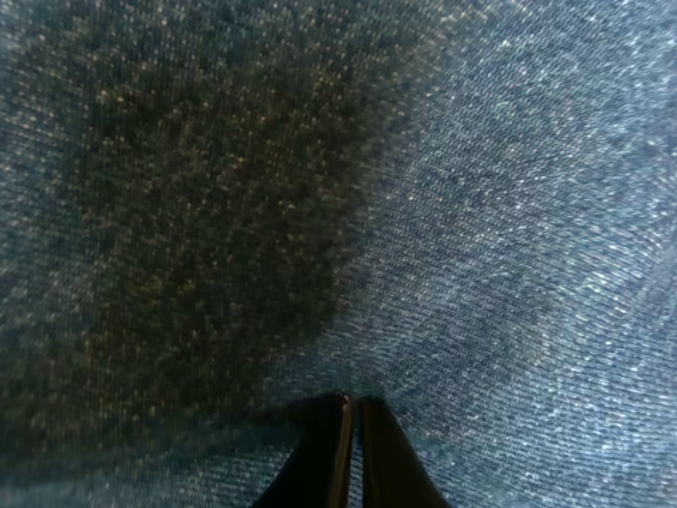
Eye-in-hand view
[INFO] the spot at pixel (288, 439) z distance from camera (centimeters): 9.9
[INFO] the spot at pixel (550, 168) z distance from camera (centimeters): 9.6
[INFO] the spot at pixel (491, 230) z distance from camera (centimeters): 9.7
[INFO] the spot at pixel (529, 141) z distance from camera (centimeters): 9.6
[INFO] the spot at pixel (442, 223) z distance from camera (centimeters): 9.6
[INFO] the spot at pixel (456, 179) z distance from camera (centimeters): 9.6
